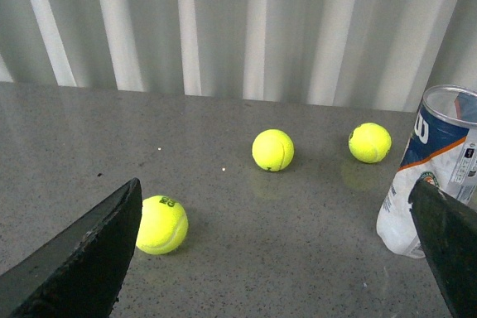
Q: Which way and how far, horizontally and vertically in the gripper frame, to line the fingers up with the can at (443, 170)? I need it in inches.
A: right by 7.3 in, down by 5.1 in
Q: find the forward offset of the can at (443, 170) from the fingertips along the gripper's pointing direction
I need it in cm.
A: 17.7 cm
